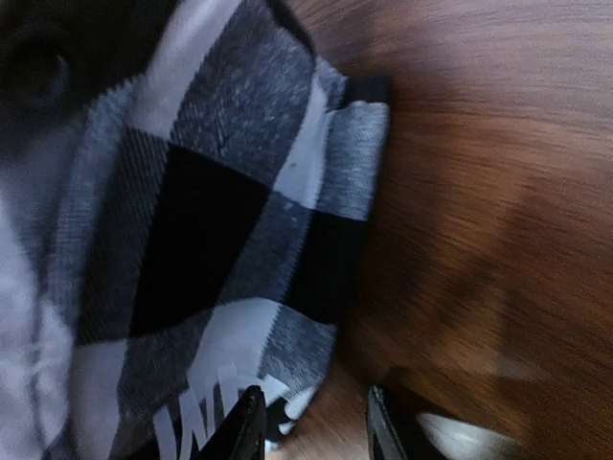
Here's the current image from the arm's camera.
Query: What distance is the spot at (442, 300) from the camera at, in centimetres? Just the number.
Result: 8.2
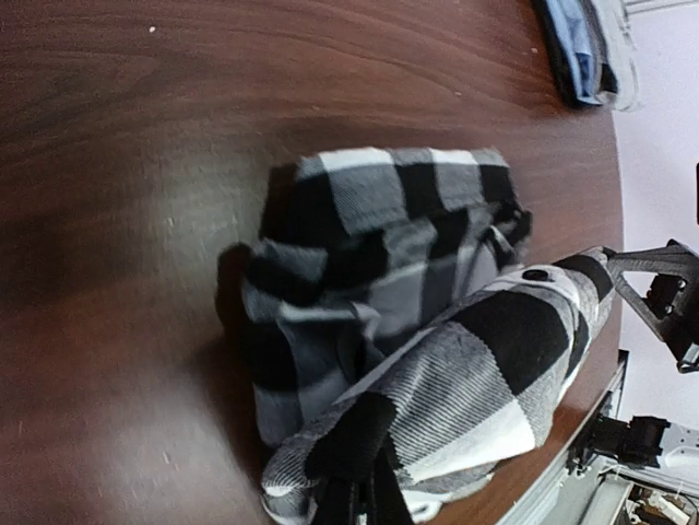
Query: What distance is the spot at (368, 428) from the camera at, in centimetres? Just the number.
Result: 9.4
